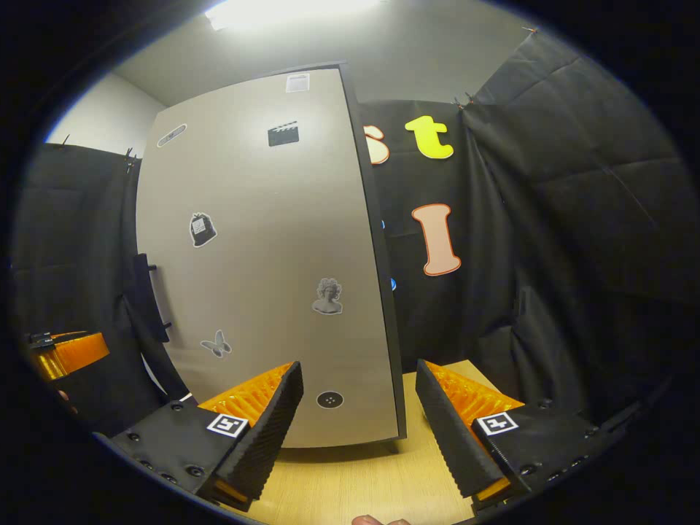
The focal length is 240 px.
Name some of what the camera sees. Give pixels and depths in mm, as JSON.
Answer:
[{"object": "door", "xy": [269, 254], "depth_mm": 269}]

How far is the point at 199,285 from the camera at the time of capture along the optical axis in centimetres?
26.6

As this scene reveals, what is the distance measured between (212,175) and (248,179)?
0.060 meters

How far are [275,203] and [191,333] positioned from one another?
9.62 inches

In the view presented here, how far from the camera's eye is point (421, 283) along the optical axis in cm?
76.7

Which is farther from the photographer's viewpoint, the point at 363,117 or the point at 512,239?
the point at 363,117

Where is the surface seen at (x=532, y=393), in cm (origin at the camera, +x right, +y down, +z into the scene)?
(63.6, 51.8, 49.5)

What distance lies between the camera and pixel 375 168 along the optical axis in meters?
0.771

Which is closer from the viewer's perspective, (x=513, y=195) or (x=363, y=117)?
(x=513, y=195)

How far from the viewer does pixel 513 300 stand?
67.0cm

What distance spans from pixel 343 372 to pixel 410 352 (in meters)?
0.578

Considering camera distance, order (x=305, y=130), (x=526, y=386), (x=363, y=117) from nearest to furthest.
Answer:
1. (x=305, y=130)
2. (x=526, y=386)
3. (x=363, y=117)

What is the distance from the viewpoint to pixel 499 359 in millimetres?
668

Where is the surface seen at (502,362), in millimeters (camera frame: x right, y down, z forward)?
(568, 425, 660)

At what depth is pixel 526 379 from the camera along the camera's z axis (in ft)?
1.796

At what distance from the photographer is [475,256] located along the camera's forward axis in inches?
28.88

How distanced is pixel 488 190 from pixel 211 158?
0.835 m

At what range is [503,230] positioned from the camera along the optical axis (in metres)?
0.677
